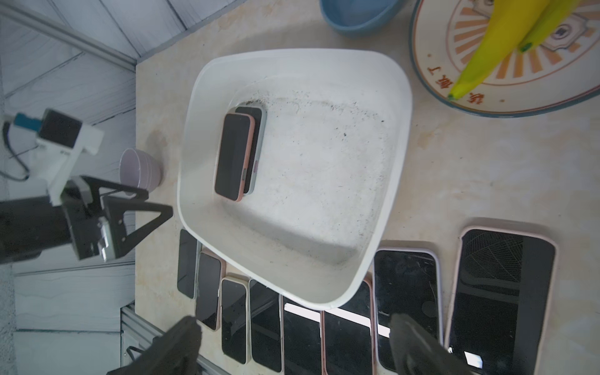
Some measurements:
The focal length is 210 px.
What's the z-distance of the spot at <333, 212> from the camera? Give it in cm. 31.4 centimeters
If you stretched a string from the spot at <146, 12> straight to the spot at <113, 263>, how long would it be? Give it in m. 0.656 meters
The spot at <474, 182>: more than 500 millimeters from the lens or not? no
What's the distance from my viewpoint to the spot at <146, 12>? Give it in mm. 487 millimeters
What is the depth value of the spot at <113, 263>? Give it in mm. 656 millimeters
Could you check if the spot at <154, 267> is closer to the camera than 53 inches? yes
